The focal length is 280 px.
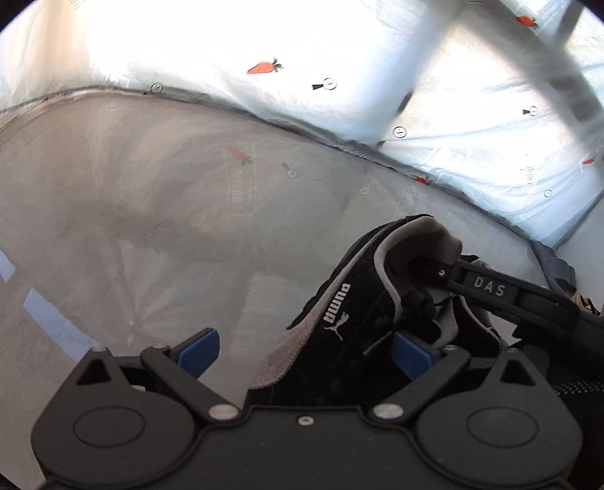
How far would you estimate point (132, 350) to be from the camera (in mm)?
200

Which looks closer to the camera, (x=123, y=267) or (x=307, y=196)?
(x=123, y=267)

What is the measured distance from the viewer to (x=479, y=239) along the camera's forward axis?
22.98 inches

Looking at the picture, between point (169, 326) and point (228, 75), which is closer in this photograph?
point (169, 326)

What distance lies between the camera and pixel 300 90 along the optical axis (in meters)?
0.52

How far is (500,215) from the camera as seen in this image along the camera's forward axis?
0.71 meters

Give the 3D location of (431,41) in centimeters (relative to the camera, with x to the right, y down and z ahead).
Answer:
(24.2, -43.0, 38.7)

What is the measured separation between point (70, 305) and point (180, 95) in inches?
20.40

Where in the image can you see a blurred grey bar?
(559, 68)

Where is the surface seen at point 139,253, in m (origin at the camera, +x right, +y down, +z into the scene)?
(-0.178, -0.008, 0.261)

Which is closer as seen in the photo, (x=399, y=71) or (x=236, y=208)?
(x=236, y=208)

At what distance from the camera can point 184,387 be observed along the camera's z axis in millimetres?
67

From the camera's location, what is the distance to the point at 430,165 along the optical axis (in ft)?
2.02

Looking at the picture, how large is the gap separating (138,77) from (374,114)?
0.55 m

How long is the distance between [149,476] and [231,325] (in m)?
0.22

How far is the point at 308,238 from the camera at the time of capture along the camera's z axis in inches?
14.42

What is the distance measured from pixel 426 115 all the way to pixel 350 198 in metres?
0.29

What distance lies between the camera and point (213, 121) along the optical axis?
1.611 ft
